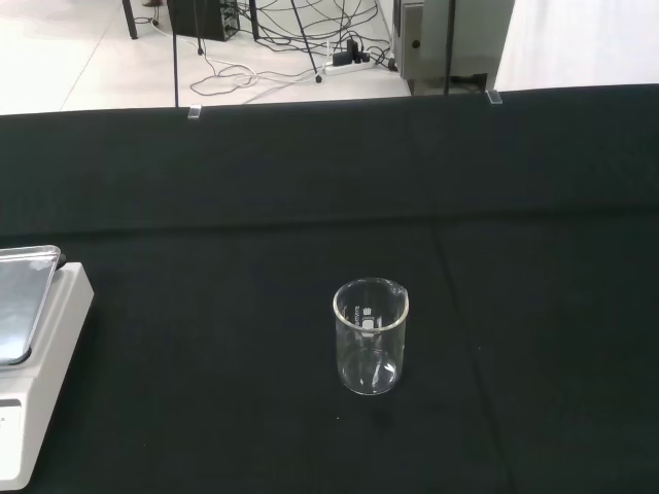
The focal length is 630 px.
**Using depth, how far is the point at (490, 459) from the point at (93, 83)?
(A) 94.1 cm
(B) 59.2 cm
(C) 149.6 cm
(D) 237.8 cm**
(D)

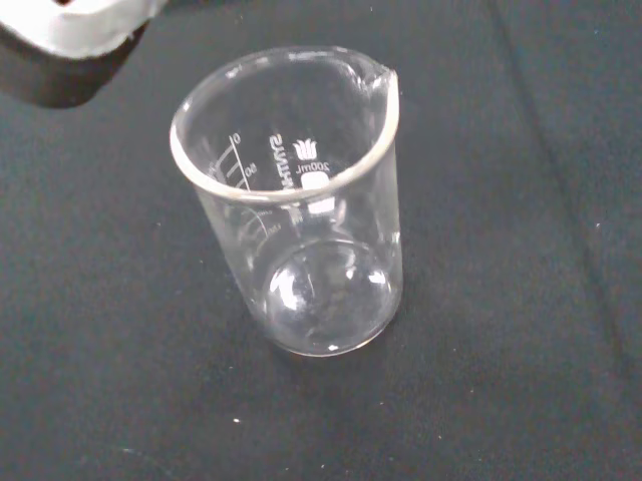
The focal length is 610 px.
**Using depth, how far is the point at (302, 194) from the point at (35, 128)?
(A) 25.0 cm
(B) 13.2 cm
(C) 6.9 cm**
(A)

